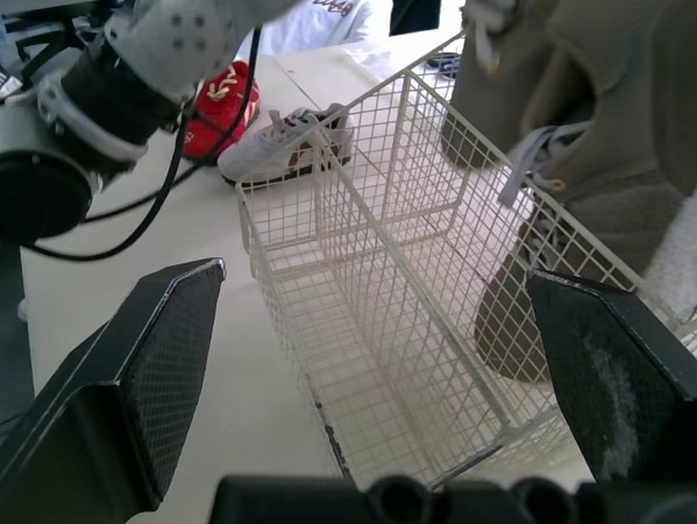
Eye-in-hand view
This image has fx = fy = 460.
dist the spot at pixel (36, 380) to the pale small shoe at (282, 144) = 30.8 cm
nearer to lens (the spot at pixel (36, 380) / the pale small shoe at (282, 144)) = The spot at pixel (36, 380)
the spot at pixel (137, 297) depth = 7.3 cm
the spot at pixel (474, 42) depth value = 24.8 cm
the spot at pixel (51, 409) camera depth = 5.6 cm
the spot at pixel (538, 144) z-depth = 20.8 cm
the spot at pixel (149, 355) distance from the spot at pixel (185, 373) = 1.5 cm
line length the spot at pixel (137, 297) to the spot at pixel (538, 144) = 19.1 cm
